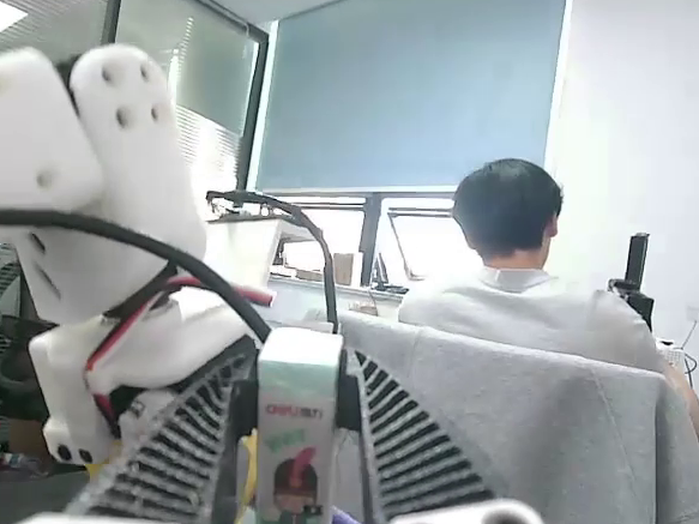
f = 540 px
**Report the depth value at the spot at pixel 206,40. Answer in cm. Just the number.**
293

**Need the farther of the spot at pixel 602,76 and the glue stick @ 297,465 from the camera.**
spot at pixel 602,76

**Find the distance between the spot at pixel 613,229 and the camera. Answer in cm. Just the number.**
190

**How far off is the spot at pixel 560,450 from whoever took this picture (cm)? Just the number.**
49

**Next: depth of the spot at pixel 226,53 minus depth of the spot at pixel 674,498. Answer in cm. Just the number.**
256

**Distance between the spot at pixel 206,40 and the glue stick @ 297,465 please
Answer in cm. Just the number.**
316

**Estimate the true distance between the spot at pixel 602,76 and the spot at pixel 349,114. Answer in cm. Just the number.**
116

